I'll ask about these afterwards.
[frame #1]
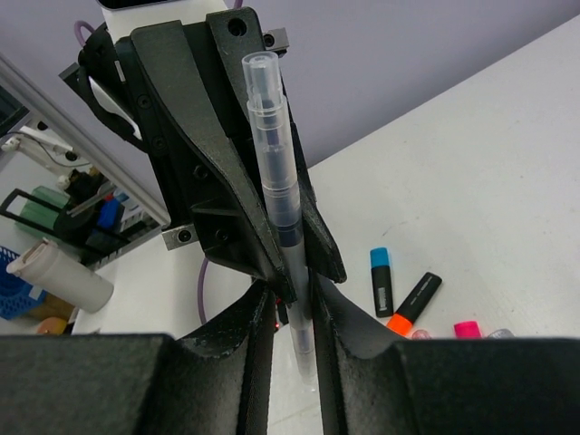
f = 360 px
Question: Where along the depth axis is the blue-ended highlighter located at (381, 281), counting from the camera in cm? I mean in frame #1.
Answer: Around 49 cm.

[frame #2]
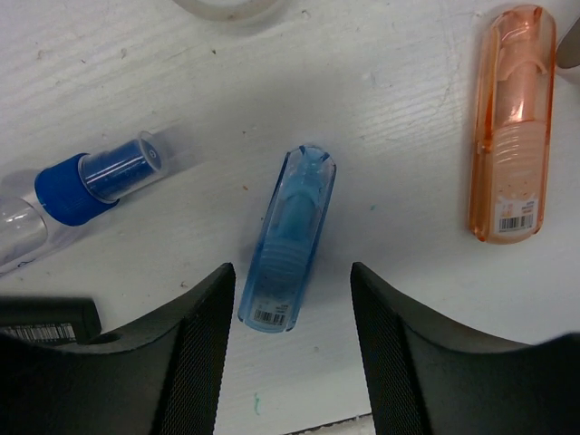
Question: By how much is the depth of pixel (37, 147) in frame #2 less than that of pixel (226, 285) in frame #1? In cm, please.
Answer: 52 cm.

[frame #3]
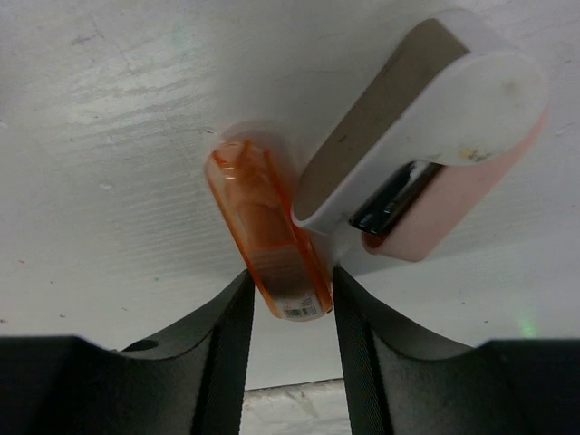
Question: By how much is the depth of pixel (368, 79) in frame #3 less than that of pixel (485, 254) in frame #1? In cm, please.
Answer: 37 cm.

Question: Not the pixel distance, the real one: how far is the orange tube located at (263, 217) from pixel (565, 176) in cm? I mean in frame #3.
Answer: Around 10 cm.

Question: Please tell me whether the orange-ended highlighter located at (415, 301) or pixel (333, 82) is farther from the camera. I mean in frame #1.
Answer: Pixel (333, 82).

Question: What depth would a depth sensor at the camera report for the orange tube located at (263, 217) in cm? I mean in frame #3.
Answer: Around 11 cm.

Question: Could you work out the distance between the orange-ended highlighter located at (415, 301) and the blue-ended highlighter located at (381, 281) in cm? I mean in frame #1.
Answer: Around 6 cm.

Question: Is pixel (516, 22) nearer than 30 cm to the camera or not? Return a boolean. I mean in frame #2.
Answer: True

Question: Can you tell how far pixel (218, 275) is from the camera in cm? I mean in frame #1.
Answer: Around 69 cm.

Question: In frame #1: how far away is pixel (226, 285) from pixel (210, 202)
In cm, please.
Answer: Around 53 cm.

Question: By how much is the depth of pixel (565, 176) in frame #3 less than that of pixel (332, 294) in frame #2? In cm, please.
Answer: 5 cm.

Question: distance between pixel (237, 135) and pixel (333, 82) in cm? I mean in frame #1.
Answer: Around 62 cm.

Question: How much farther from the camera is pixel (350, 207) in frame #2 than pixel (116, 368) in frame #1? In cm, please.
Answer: 12 cm.

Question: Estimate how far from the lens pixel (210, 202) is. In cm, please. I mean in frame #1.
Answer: Around 16 cm.

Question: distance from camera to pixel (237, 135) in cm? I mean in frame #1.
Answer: Around 15 cm.

